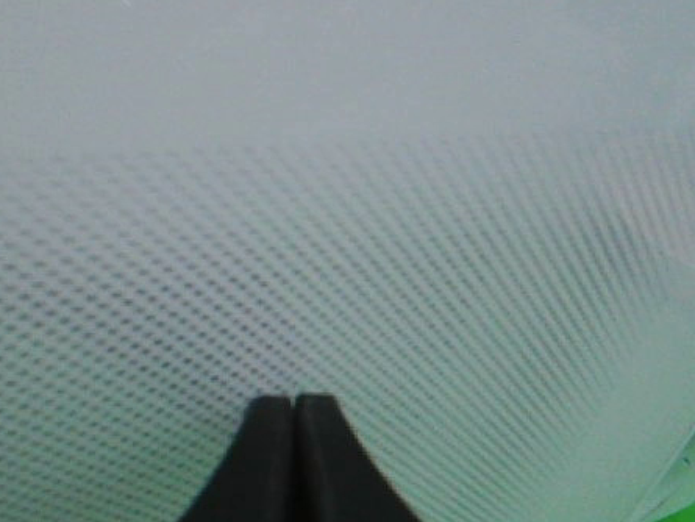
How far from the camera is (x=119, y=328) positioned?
110 mm

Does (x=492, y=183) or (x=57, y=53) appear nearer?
(x=57, y=53)

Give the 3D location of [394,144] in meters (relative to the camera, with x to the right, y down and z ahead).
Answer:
(0.007, -0.019, 0.123)

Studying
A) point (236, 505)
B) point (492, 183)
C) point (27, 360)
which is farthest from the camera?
point (492, 183)

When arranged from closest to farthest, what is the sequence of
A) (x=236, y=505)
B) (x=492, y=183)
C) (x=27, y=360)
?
(x=236, y=505) < (x=27, y=360) < (x=492, y=183)

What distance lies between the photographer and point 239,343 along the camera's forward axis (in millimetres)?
122

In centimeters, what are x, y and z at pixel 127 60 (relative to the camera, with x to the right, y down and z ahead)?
(-2.8, -2.6, 9.7)

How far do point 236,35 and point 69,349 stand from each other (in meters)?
0.050

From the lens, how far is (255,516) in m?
0.082

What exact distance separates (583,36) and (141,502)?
0.351 feet

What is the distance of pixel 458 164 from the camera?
0.431ft

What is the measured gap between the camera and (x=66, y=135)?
0.096 m

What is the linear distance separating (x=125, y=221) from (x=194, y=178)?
0.037 feet

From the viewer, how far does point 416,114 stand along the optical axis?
0.404ft

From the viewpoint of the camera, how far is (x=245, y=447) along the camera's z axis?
97 mm

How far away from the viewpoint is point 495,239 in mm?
143

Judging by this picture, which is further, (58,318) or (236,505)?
(58,318)

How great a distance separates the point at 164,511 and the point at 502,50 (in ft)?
0.307

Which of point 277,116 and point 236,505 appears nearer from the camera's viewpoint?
point 236,505

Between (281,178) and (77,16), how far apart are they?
3.7 centimetres

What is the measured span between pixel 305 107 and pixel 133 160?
2.6 centimetres

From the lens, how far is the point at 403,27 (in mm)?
116

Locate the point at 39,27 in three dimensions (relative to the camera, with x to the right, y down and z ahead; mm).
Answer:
(-37, -28, 90)
